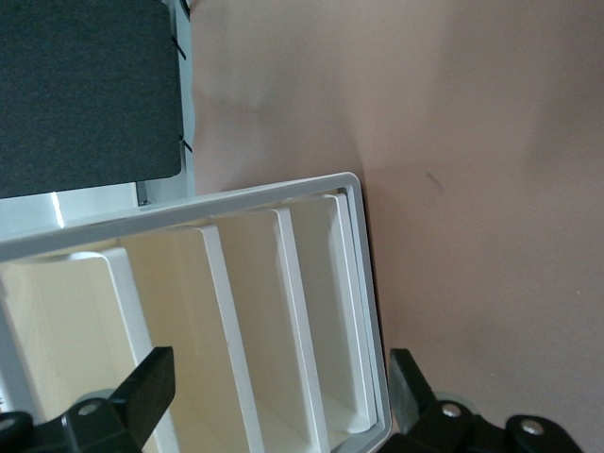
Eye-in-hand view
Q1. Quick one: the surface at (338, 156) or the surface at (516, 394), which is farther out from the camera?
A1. the surface at (338, 156)

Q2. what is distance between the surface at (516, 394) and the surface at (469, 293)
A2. 3.2 inches

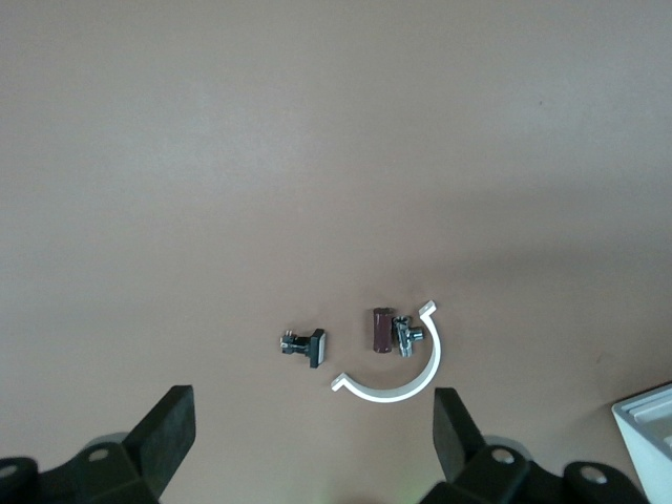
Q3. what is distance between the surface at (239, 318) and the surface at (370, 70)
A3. 15.7 inches

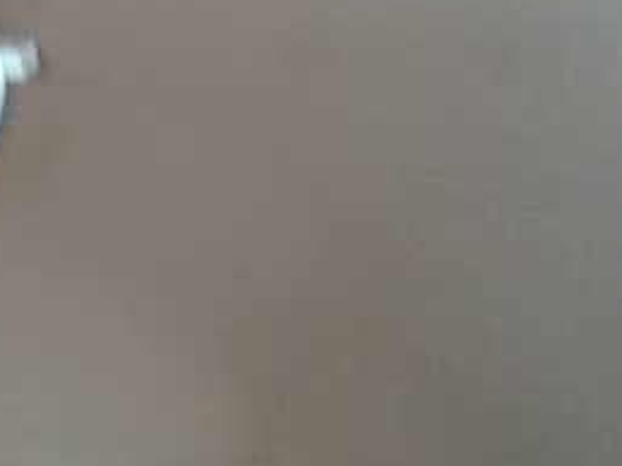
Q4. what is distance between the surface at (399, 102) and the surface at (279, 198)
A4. 3.1 inches

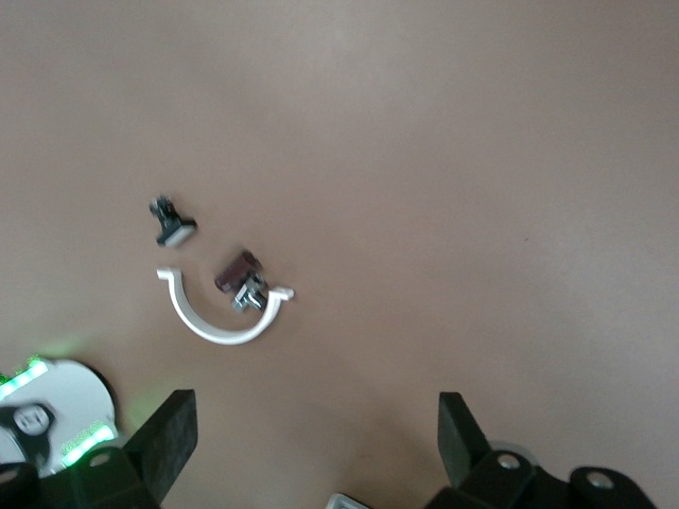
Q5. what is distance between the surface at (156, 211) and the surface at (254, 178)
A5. 5.8 inches

